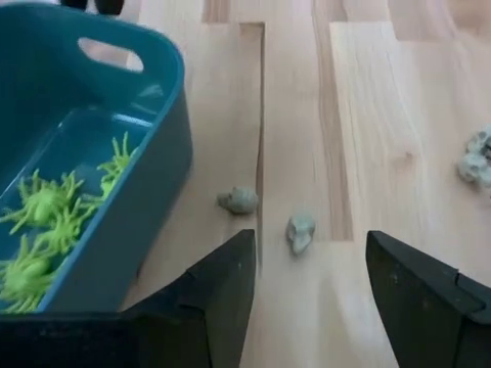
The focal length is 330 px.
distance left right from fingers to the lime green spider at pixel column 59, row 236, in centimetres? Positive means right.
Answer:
-11.0
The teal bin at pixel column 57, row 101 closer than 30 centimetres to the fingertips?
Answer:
Yes
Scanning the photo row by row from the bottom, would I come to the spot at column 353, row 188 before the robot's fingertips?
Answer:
No
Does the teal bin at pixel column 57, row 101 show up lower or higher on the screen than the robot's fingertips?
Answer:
Higher
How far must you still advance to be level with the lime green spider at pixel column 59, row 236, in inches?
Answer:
1.3
